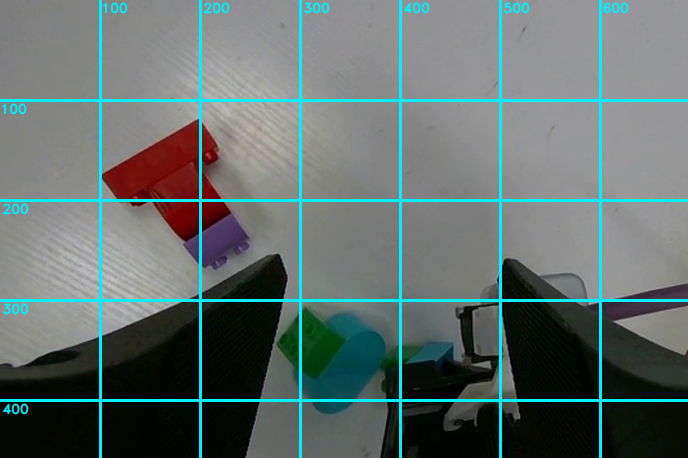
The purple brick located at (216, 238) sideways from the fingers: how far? 107 millimeters left
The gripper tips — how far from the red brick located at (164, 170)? 206 millimeters
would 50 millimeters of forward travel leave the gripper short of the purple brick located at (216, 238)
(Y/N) Y
